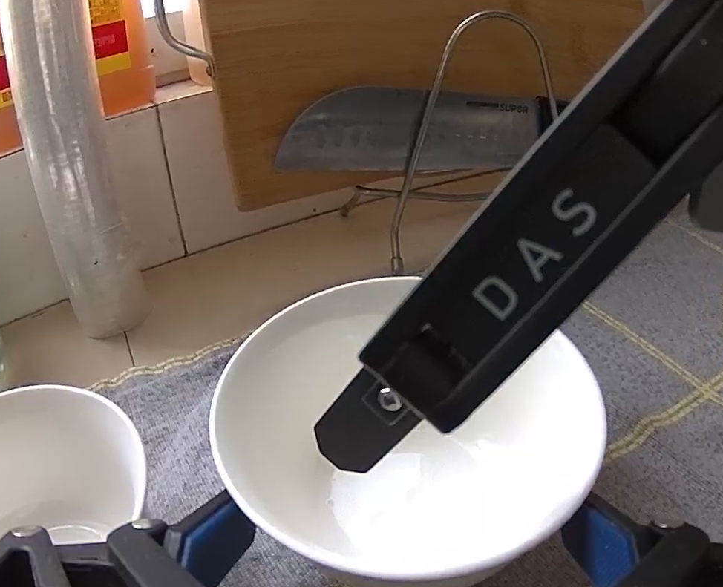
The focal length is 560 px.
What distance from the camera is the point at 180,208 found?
14.17 inches

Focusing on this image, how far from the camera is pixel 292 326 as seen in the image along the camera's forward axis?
181mm

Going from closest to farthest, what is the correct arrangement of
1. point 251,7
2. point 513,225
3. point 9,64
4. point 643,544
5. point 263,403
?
point 513,225
point 643,544
point 263,403
point 9,64
point 251,7

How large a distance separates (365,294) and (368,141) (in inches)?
5.61

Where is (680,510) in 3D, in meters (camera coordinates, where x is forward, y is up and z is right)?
(0.168, -0.078, 0.117)

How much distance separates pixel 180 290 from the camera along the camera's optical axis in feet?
1.10

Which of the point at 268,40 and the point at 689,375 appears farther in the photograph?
the point at 268,40

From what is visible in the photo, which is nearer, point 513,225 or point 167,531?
point 513,225

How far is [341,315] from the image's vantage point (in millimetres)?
189

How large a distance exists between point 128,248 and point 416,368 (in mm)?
261

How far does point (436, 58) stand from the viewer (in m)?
0.31

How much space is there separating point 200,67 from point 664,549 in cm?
38.6

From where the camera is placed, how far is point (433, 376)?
0.08 metres

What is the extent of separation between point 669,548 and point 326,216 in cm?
35.6

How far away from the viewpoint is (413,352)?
0.08 metres

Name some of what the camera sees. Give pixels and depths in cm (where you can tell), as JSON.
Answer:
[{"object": "plain white bowl", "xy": [410, 450]}, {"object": "grey checked cloth", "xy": [677, 338], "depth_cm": 25.5}, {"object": "cleaver", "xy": [410, 130], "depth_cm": 31.0}, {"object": "wooden cutting board", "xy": [410, 12], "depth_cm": 30.3}]

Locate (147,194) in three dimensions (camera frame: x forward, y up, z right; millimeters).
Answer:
(344, 68, -142)

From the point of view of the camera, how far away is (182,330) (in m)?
0.30
